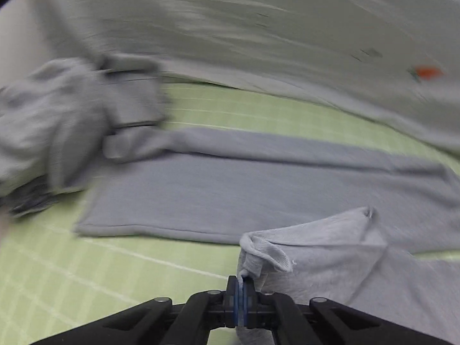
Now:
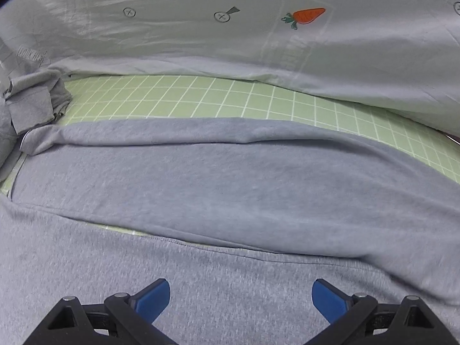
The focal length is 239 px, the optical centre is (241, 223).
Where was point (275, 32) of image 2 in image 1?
[403, 81]
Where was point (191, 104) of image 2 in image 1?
[343, 137]
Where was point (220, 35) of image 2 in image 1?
[355, 71]
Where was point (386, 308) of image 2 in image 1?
on the gripper
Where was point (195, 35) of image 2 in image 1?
[330, 65]
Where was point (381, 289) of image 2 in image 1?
out of view
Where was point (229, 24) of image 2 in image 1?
[366, 64]
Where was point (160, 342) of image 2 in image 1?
on the gripper
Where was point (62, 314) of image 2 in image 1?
on the gripper
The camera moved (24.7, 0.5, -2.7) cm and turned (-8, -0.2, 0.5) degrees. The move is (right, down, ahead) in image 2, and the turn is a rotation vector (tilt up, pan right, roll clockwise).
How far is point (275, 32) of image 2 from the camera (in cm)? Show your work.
In image 1: (403, 81)
Lens distortion: too large to triangulate
Depth ≈ 29.5 cm
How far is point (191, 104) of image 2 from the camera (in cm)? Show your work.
In image 1: (343, 137)
Lens distortion: too large to triangulate
Depth ≈ 34.8 cm
